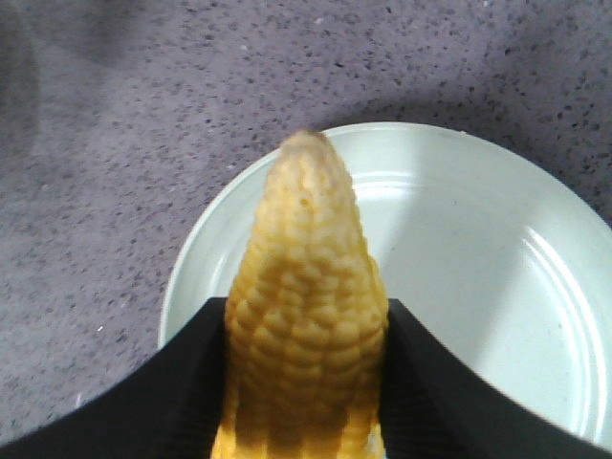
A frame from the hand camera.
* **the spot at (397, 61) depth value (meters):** 0.196
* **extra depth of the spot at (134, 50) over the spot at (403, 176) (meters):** 0.058
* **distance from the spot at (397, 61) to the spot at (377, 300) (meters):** 0.131
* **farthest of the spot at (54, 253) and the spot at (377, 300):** spot at (54, 253)
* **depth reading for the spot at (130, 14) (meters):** 0.247
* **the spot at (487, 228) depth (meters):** 0.176
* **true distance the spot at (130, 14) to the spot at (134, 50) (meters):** 0.019
